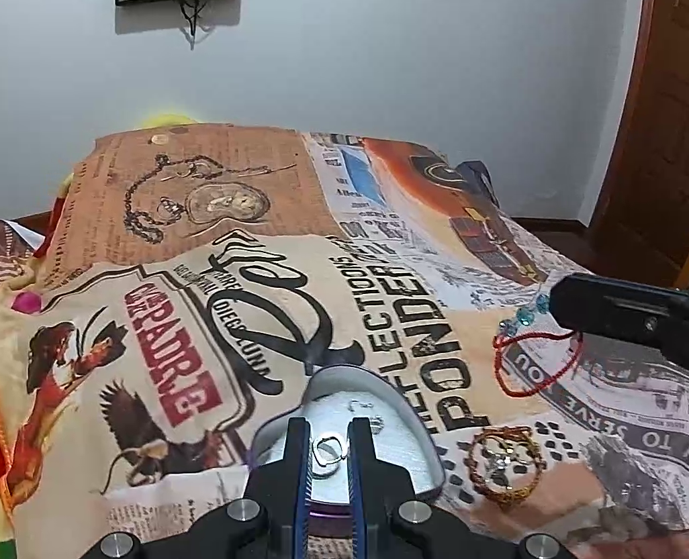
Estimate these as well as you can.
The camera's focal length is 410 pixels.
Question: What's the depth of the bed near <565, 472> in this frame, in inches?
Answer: 9 inches

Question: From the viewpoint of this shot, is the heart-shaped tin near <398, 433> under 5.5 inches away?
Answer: no

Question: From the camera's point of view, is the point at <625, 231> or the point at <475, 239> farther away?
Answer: the point at <625, 231>

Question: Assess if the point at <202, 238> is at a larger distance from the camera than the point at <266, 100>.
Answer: no

